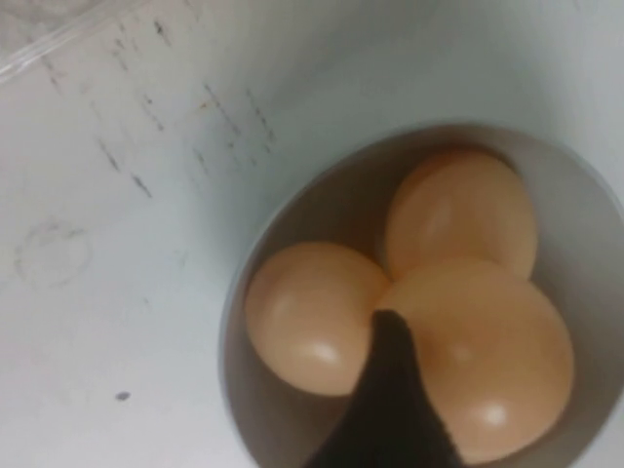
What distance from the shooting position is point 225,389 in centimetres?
16.7

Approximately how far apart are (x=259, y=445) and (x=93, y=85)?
0.124 metres

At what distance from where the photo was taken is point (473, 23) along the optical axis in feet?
0.664

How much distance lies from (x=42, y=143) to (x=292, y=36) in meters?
0.088

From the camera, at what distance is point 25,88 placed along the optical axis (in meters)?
0.187

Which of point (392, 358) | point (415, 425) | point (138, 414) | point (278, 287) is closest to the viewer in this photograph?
point (415, 425)

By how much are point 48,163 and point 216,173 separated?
0.054 m

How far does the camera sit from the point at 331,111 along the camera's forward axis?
20.2 centimetres

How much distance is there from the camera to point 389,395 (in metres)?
0.082

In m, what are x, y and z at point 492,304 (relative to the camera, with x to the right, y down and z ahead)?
(0.044, 0.015, 0.138)

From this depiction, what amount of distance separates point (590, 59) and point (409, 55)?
0.066 m

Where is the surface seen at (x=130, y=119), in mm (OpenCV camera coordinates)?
(-57, -40, 193)

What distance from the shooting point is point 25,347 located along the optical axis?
0.204 m

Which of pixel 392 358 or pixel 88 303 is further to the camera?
pixel 88 303

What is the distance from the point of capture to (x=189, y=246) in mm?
205

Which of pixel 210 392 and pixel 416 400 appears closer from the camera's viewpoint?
pixel 416 400

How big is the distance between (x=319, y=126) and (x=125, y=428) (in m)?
0.129

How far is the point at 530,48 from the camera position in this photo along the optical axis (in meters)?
0.207

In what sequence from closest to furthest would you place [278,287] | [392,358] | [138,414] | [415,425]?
[415,425] → [392,358] → [278,287] → [138,414]

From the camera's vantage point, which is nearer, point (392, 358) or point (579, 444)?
point (392, 358)

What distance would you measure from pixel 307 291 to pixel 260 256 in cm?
2.4

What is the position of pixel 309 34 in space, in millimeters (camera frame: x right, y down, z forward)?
(2, -68, 196)

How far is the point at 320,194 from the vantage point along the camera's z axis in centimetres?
19.0
